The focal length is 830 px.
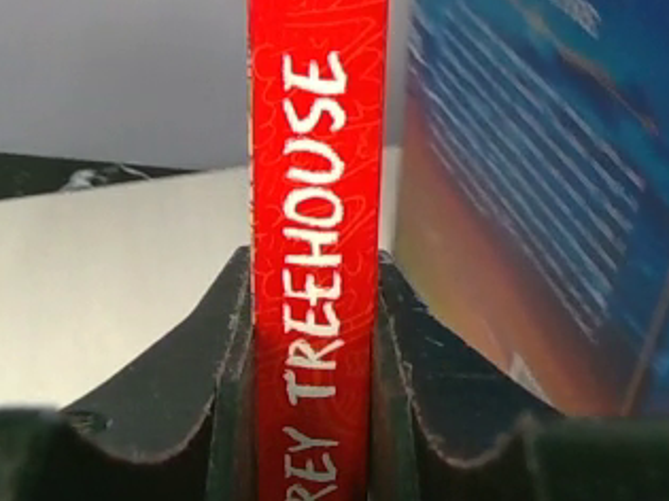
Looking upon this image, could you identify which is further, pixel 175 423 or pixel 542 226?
pixel 542 226

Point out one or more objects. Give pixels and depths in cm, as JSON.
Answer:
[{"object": "blue book", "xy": [604, 119], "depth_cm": 18.4}, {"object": "red book", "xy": [321, 77], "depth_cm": 9.3}]

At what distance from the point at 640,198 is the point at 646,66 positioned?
0.029 meters

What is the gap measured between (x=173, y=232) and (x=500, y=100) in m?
0.190

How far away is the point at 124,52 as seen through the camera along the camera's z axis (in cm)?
45.7

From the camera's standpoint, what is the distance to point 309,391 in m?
0.111

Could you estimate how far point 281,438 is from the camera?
4.47 inches

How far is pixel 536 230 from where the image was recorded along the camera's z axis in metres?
0.227

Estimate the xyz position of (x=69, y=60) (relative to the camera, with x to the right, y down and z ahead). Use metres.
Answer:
(-0.153, -0.109, 0.466)

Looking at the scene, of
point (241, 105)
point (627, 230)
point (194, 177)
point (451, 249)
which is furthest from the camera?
point (241, 105)

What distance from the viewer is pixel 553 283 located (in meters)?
0.225

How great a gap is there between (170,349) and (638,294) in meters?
0.124

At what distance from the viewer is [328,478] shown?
0.117 meters

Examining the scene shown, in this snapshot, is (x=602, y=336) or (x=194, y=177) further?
(x=194, y=177)

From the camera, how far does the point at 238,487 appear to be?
0.091m

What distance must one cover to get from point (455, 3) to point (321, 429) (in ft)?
0.543

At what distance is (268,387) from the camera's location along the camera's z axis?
0.363 ft

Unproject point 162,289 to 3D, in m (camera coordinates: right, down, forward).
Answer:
(-0.072, 0.016, 0.348)
